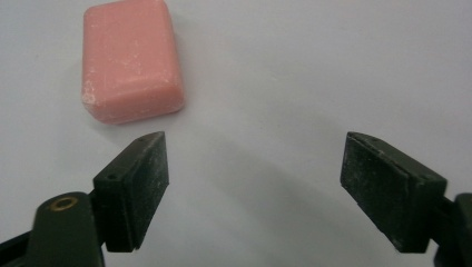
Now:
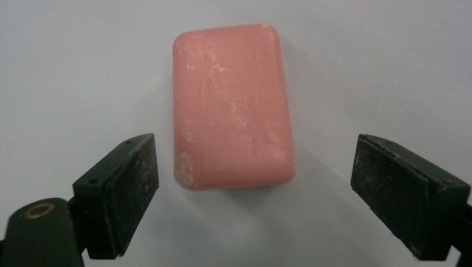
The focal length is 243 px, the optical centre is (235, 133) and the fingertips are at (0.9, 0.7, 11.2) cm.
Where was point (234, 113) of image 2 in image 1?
[128, 49]
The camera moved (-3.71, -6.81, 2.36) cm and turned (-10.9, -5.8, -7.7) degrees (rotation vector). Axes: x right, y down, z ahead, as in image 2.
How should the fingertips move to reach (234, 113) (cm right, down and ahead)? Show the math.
Same point in image 1: (128, 49)
Lens distortion: small
Corrected for the turn = (128, 49) rotated by (10.9, 5.8, 7.7) degrees = (164, -16)
Disparity in y = -16 − 113 = -129 px
Pixels from centre = -16 − 133 = -149 px
Depth = (focal length × move down − pixels from centre × move ahead) ÷ disparity = (243 × (-6.81) − (-149) × 2.36) ÷ (-129) = (-1654.83 − (-351.64)) ÷ (-129) = -1303.19 ÷ (-129) = 10.1 cm
Right of the camera = (x − centre x) × depth ÷ focal length = (234 − 235) × 10.1 ÷ 243 = 0.0 cm
Down from the camera = (y − centre y) × depth ÷ focal length = (113 − 133) × 10.1 ÷ 243 = -0.8 cm
Offset = (right, down, depth) − fingertips = (0.0, -0.8, 10.1) − (0.9, 0.7, 11.2) = (-0.9, -1.5, -1.1) cm
Between the fingers? maybe
